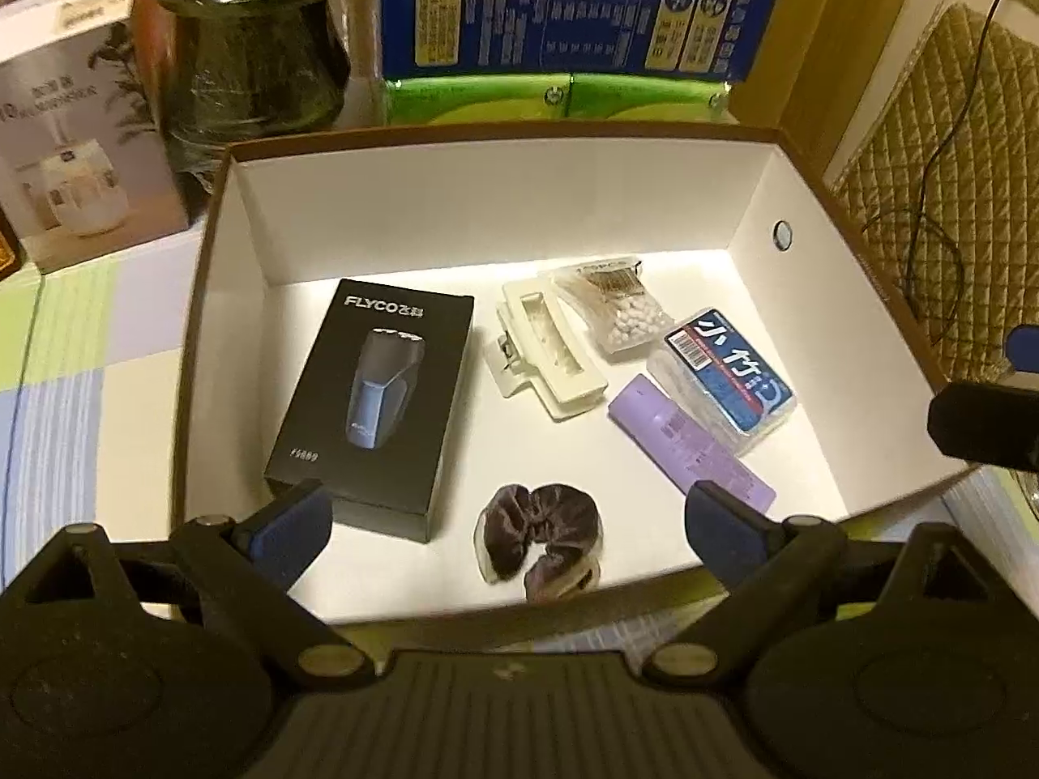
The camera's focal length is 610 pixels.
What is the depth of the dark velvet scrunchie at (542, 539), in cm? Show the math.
Actual size ≈ 6.1 cm
Opposite edges: (473, 543), (603, 541)
Size in the image = √((603 - 473)² + (543 - 541)²) = 130 px
Distance = focal length × actual size / size in the image = 610 × 6.1 / 130 = 28.6 cm
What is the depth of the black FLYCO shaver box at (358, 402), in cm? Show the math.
Actual size ≈ 7.8 cm
Opposite edges: (296, 390), (448, 419)
Size in the image = √((448 - 296)² + (419 - 390)²) = 155 px
Distance = focal length × actual size / size in the image = 610 × 7.8 / 155 = 30.7 cm
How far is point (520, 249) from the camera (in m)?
0.401
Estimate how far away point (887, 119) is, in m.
0.749
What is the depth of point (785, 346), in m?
0.383
